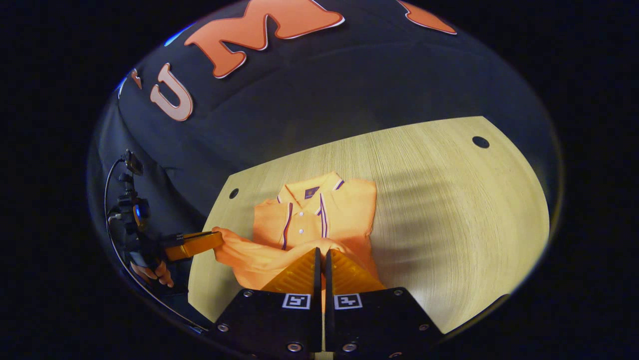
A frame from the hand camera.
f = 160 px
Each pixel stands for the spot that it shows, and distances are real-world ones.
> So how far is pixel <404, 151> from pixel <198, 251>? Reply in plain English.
The direct distance between pixel <404, 151> and pixel <198, 251> works out to 18.6 inches.
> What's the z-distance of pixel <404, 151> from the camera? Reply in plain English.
By my estimate, pixel <404, 151> is 13.6 inches from the camera.
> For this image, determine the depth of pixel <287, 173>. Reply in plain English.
Pixel <287, 173> lies at roughly 18.9 inches from the camera.
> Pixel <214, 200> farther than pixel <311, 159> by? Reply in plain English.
Pixel <214, 200> is more remote from the camera than pixel <311, 159> by 8.7 inches.
